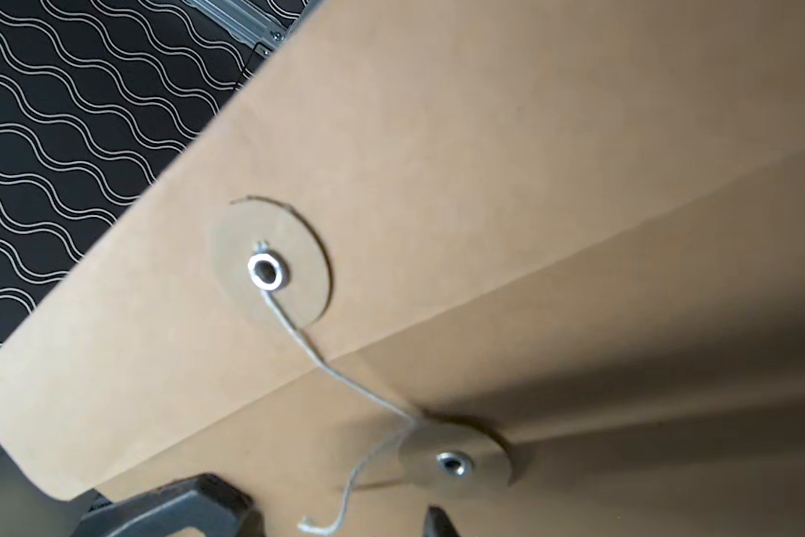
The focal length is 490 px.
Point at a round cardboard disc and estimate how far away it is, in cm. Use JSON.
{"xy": [451, 458], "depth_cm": 9.6}
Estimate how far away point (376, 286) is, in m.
0.076
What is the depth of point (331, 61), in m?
0.063
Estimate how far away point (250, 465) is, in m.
0.122
